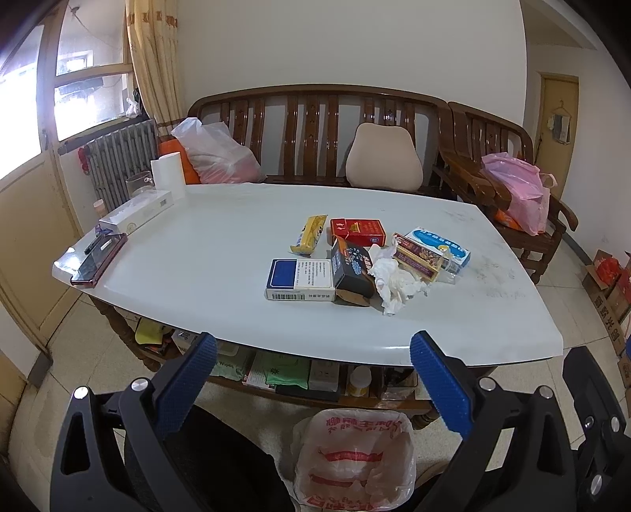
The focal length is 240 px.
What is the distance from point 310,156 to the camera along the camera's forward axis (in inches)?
51.39

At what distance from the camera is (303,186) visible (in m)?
0.610

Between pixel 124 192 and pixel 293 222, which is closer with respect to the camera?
pixel 293 222

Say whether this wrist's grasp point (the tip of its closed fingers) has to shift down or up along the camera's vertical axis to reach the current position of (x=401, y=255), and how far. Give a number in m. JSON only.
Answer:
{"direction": "up", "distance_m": 0.047}

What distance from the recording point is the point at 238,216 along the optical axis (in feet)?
1.563

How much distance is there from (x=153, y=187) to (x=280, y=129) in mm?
1008

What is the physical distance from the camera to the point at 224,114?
4.179 feet

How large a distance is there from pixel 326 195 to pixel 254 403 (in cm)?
63.1

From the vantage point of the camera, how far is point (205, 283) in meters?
0.318

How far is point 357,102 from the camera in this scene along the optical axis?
3.864 feet

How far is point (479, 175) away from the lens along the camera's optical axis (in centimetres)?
82.7

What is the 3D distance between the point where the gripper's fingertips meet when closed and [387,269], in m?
0.167

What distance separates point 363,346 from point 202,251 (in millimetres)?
297

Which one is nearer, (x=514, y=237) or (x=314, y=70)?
(x=514, y=237)

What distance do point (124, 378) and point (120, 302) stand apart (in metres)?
0.657

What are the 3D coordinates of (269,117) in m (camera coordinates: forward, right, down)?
(1.284, -0.268, -0.917)

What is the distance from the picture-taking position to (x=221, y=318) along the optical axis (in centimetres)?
27.0

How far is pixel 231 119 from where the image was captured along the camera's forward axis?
1299mm

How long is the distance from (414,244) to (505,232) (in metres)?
0.891

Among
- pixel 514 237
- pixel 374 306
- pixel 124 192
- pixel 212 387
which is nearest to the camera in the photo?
pixel 374 306

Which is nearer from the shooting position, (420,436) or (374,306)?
(374,306)

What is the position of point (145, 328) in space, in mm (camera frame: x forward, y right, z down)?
(553, -473, 180)

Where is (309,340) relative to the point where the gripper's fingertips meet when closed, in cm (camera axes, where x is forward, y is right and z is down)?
(12.1, -0.3, 4.5)

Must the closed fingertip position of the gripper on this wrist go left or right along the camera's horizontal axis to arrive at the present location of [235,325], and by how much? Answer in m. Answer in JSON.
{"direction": "left", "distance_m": 0.088}

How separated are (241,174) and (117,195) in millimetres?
704

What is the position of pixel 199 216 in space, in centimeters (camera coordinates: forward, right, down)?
(48.7, -24.9, -10.8)

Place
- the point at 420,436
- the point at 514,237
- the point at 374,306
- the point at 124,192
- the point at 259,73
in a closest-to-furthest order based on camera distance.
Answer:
the point at 374,306
the point at 420,436
the point at 514,237
the point at 124,192
the point at 259,73
